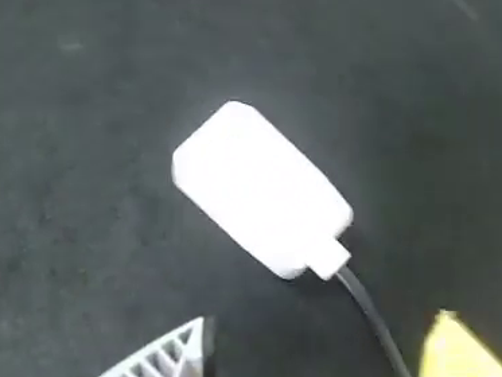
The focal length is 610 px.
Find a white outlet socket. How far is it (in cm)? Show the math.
Position in the image: (263, 209)
Opposite edges: (196, 129), (341, 266)
Size in the image = √((341 − 196)² + (266 − 129)²) = 199 px
Real size ≈ 6.1 cm
Distance from the camera = focal length × real size / size in the image = 610 × 6.1 / 199 = 18.7 cm
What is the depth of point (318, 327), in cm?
19.5
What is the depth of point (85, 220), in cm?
19.5
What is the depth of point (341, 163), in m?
0.210
